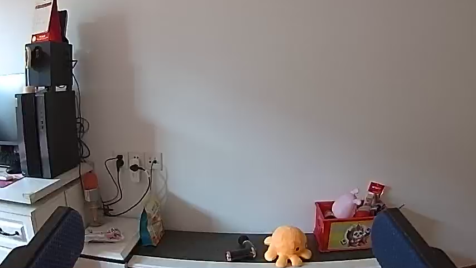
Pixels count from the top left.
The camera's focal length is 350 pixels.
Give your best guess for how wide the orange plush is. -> approximately 15 cm
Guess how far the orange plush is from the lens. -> approximately 130 cm
